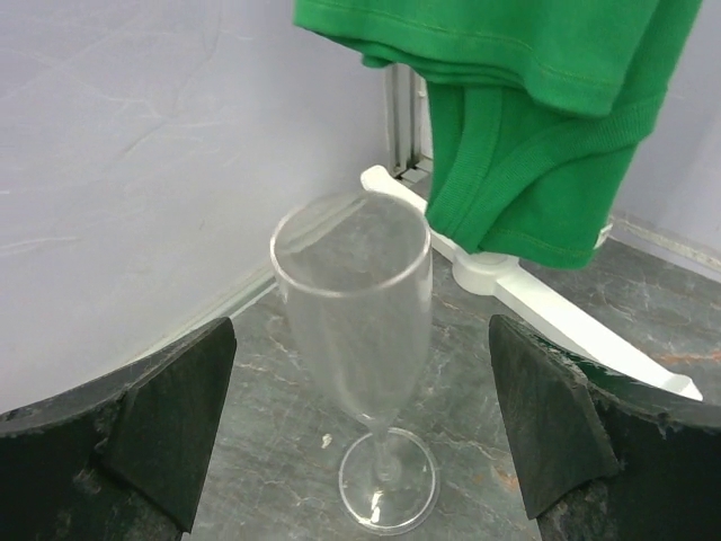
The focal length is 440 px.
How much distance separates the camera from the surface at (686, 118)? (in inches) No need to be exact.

14

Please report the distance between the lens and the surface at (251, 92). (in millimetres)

403

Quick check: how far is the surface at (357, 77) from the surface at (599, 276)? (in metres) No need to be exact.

0.33

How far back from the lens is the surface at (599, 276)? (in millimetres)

397

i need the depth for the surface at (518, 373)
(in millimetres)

118

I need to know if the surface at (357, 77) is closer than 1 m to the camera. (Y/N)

Y

